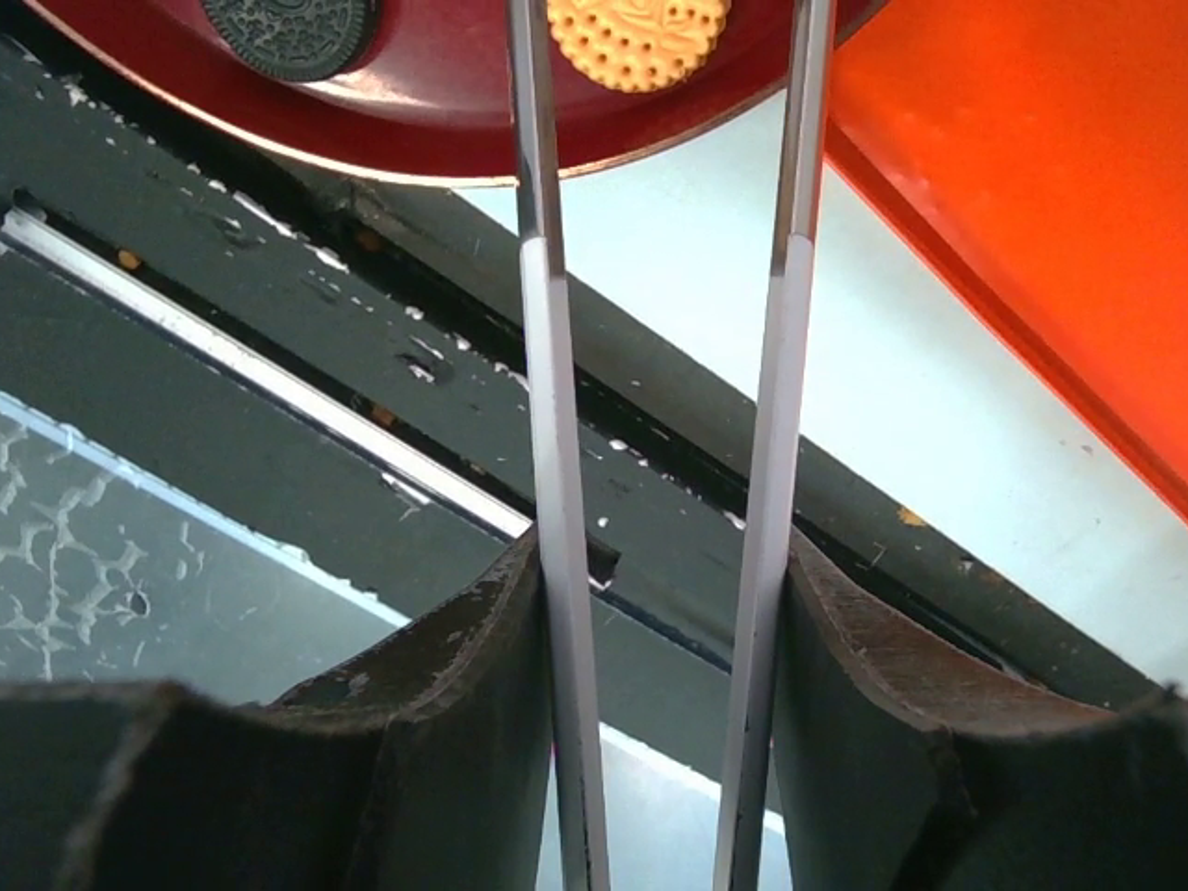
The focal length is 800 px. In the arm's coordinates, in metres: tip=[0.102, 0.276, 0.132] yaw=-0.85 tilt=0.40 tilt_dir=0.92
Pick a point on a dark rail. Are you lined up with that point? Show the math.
Dark rail: pixel (437, 427)
Going straight down, the gripper lands at: (699, 316)
Error right in the image ≈ -0.092 m
Error up in the image ≈ -0.043 m
Image right, in the arm's axes = (cos(yaw), sin(yaw)) = (cos(-0.85), sin(-0.85)) = (0.660, -0.751)
Image up, in the arm's axes = (-sin(yaw), cos(yaw)) = (0.751, 0.660)
Move = error right × image right + error up × image up = -0.092 × (0.660, -0.751) + (-0.043) × (0.751, 0.660) = (-0.093, 0.041) m
Goal = tip + move = (0.102, 0.276) + (-0.093, 0.041) = (0.009, 0.317) m
Length of the move = √((-0.093)² + 0.041²) = 0.102 m
Lined up (within 0.02 m)? 0.102 ≥ 0.02, so no
